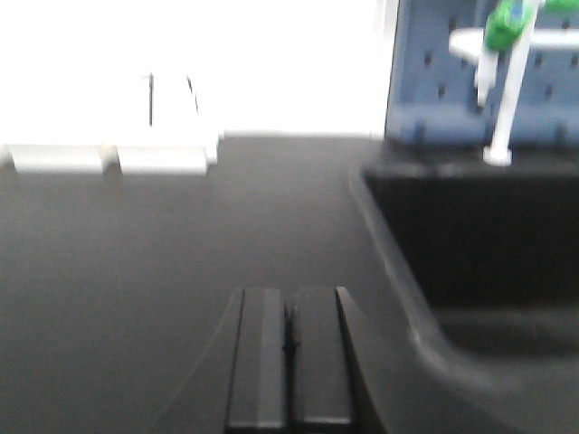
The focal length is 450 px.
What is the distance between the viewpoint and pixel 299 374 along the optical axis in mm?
88

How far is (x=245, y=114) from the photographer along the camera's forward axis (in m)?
0.88

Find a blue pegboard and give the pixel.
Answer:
(470, 81)

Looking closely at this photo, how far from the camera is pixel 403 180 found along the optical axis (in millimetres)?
716

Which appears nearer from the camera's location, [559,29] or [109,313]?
[109,313]

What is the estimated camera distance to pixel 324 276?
17.74 inches

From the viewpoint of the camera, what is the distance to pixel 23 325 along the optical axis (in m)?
0.37

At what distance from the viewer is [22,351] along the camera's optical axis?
1.129 feet

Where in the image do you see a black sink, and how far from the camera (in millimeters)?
[470, 235], 754 millimeters

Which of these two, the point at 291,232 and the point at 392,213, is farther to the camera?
the point at 392,213

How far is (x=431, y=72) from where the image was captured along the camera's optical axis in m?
0.84

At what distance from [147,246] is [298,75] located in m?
0.50

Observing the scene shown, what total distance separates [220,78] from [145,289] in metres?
0.53

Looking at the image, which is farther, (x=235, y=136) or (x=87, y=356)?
(x=235, y=136)

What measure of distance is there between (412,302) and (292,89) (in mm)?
558

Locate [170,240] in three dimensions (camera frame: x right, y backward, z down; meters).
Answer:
(-0.133, -0.504, 0.043)

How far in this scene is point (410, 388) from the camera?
77mm

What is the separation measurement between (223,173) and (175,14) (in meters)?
0.32

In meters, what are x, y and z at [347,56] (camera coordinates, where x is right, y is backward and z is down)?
(0.112, -0.844, -0.276)
